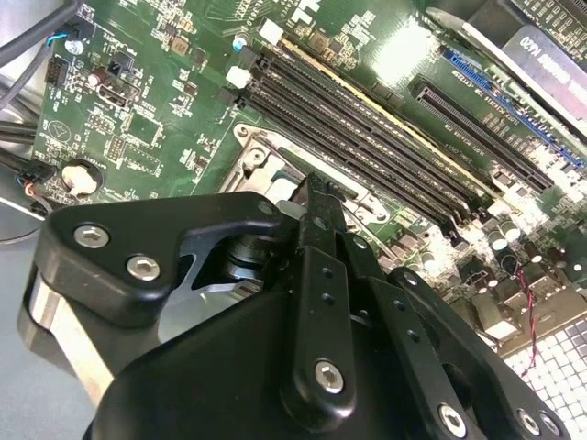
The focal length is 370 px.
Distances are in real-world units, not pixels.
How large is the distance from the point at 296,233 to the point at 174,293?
42 mm

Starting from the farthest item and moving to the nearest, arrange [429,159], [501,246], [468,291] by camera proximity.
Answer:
[468,291]
[501,246]
[429,159]

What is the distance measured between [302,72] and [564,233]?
181 millimetres

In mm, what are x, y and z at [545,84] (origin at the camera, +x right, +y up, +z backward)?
(71, 37, -100)

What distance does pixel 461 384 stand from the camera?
0.09 meters

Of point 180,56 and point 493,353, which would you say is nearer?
point 493,353

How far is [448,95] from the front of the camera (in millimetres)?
172

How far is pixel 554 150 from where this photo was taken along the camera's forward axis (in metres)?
0.18

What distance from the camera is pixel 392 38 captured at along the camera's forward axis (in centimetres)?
15.9

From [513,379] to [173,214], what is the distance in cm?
9.2

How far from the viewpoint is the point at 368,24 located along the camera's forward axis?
0.514 ft

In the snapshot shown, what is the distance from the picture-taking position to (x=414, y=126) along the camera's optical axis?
181mm

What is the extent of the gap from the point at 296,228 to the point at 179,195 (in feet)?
0.40

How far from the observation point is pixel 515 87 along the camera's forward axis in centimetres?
10.2

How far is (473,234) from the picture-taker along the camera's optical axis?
0.20 m

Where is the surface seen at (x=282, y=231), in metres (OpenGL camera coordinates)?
(-0.003, -0.004, -0.113)

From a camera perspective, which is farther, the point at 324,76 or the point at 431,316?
the point at 324,76

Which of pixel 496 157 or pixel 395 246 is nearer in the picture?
pixel 496 157

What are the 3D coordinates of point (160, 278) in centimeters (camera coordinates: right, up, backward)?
(-2.6, -1.2, -7.0)

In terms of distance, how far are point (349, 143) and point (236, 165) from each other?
0.06 meters

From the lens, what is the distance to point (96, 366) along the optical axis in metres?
0.06

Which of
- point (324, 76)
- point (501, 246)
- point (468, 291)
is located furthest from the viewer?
point (468, 291)
